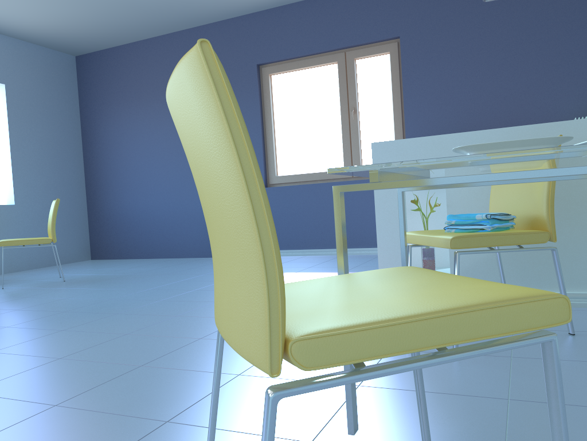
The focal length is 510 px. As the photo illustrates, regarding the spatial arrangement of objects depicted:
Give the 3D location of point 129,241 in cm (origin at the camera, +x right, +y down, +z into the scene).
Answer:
(-195, 25, 603)

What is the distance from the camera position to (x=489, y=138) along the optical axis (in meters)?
2.30

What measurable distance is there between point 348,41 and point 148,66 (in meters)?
2.38

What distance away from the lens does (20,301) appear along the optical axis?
11.0ft

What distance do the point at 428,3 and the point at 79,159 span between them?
14.2 feet

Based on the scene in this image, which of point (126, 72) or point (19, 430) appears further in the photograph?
point (126, 72)

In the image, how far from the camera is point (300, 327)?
0.60 m

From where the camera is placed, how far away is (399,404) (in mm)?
1280

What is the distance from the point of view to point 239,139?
0.55 meters

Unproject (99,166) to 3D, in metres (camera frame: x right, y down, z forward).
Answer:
(-2.35, -0.66, 6.16)

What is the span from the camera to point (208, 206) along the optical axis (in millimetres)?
705

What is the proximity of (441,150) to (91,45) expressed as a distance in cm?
489

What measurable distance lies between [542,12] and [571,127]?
8.17ft

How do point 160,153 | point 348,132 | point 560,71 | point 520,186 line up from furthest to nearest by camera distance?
point 160,153
point 348,132
point 560,71
point 520,186

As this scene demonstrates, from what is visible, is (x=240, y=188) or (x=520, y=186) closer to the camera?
(x=240, y=188)

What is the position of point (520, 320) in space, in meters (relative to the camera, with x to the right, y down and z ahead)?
(0.29, 0.13, 0.64)

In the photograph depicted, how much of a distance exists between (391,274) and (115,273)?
418 centimetres

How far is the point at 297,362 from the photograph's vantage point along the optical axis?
57 cm

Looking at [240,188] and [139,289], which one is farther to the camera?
[139,289]

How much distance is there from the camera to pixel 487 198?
2315 millimetres

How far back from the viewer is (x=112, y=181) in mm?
6087

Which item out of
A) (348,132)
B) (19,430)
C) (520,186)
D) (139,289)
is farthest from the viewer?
(348,132)

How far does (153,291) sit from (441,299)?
2.96 metres
